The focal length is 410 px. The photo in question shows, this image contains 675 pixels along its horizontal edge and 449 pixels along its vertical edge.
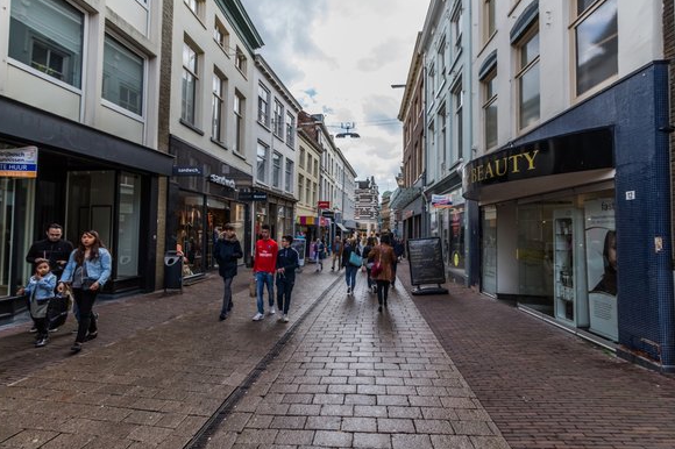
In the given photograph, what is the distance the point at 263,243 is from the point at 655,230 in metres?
6.03

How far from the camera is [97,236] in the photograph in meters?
5.82

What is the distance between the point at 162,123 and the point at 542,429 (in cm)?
1151

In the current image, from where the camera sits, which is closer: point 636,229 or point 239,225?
point 636,229

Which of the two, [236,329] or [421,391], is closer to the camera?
[421,391]

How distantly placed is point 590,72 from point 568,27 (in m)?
1.15

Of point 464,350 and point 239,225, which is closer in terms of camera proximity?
point 464,350

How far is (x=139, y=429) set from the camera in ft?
11.1

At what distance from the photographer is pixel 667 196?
486 centimetres

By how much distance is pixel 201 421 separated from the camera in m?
3.55

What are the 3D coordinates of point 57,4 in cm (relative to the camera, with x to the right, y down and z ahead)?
(-556, -438, 807)

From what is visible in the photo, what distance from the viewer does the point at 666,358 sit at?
479 centimetres

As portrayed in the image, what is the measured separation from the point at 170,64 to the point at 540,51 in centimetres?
990

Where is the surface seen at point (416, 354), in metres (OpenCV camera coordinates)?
(1.08, 1.79, 5.61)

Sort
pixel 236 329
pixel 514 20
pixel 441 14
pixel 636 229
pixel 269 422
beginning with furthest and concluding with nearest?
pixel 441 14
pixel 514 20
pixel 236 329
pixel 636 229
pixel 269 422

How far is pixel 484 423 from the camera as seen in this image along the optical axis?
354 centimetres

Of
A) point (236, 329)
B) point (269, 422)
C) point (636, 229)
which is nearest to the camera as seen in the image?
point (269, 422)

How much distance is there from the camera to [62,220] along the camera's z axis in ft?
30.2

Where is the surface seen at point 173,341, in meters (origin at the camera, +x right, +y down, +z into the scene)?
(-2.45, 1.75, 6.12)

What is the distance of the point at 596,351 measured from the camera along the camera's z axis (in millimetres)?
5808

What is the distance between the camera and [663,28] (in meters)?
4.91

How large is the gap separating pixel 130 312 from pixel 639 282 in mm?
8690

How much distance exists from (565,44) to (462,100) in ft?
22.6
